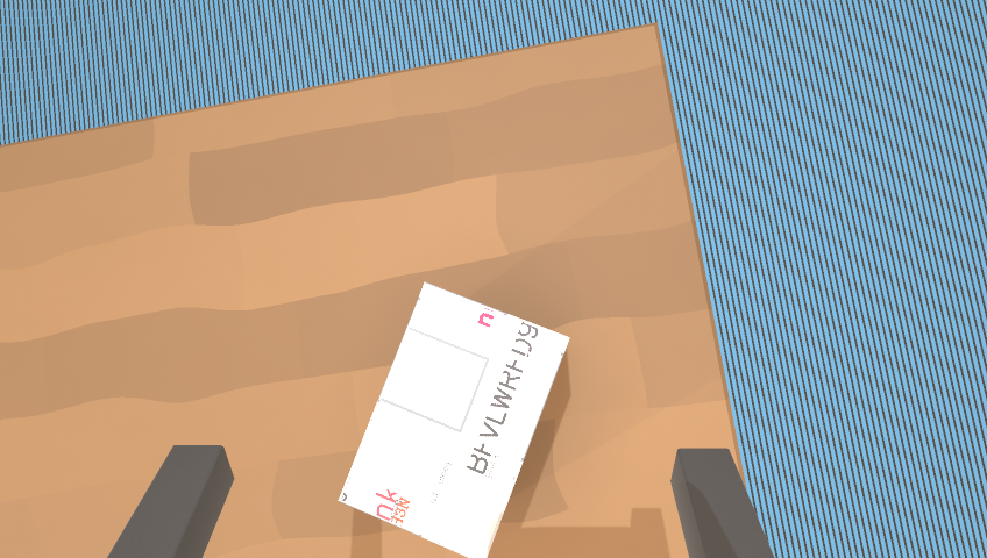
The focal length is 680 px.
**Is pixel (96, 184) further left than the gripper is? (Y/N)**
Y

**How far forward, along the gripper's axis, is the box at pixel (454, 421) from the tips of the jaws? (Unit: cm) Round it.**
4

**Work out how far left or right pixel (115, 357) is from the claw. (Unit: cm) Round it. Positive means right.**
-15

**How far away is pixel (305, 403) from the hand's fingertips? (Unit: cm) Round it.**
15

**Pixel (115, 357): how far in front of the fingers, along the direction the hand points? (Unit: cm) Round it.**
12

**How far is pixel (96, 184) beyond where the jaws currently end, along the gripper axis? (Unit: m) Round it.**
0.17

